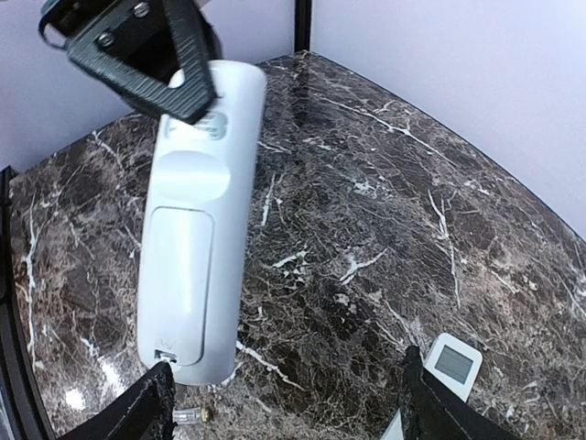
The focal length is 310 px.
After a 2 inches push forward along its pointing axis, is the end effector still shy of the long white remote @ [452, 361]?
yes
is the long white remote @ [452, 361] more right than the gripper fingers
yes
